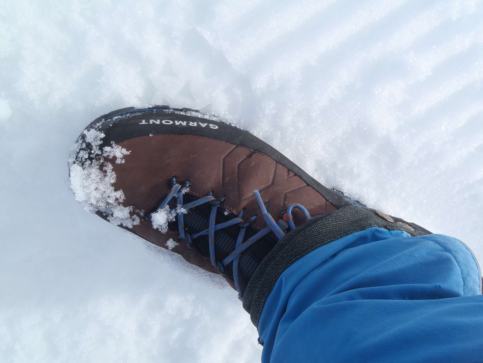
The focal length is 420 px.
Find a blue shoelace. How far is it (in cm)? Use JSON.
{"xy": [215, 227], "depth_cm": 30.1}
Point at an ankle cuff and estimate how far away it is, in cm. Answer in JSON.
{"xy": [312, 242], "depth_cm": 24.8}
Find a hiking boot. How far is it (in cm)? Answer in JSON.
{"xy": [194, 188], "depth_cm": 30.7}
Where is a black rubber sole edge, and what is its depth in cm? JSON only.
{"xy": [195, 125], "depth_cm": 30.8}
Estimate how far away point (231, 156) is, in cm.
31.1
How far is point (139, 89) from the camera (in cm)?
32.7
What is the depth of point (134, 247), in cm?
35.4
